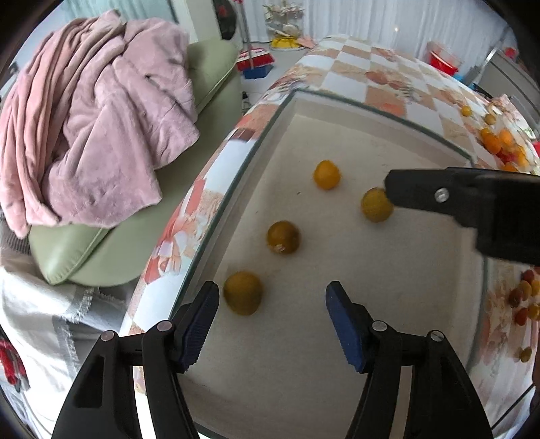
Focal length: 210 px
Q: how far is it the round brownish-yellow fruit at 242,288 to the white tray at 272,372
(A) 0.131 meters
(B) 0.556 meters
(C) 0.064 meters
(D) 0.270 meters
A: C
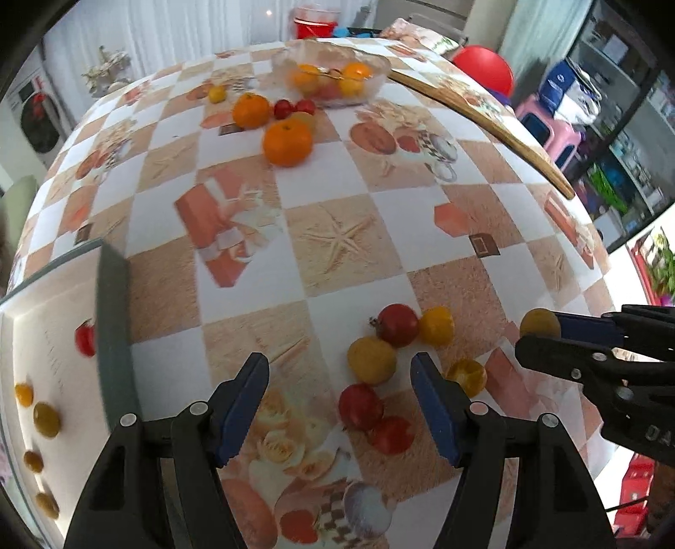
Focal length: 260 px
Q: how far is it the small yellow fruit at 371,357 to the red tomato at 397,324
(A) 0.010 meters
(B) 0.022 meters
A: B
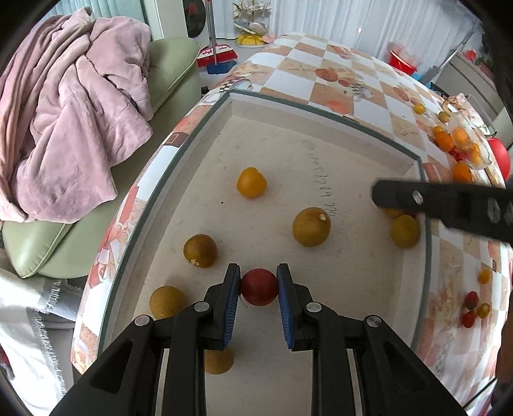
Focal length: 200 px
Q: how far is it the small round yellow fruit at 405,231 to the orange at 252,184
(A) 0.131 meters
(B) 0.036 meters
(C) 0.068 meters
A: A
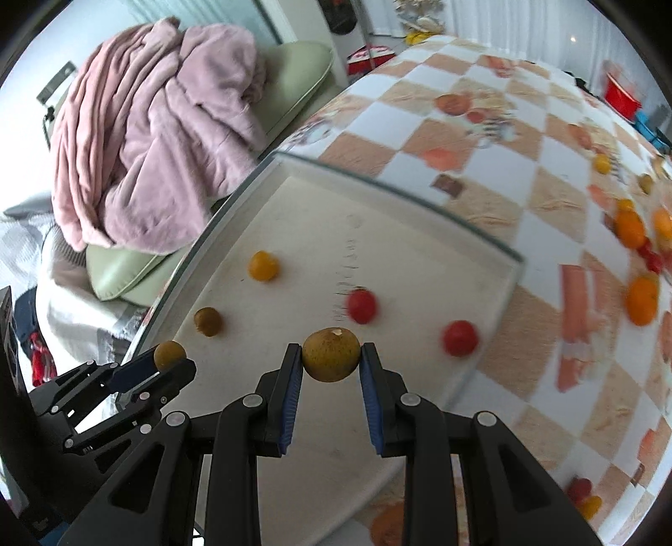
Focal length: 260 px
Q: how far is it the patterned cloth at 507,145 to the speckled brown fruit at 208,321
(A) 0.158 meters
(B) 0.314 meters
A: B
